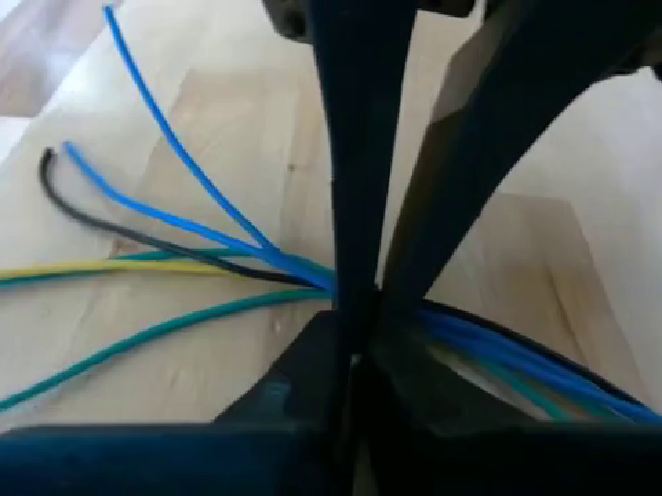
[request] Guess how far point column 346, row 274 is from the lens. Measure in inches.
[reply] 3.7
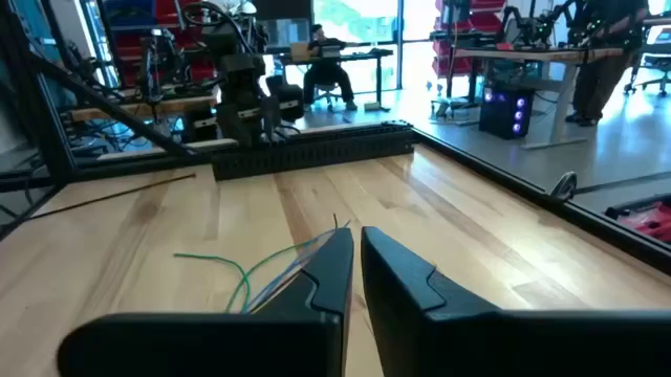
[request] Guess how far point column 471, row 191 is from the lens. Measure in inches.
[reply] 22.7
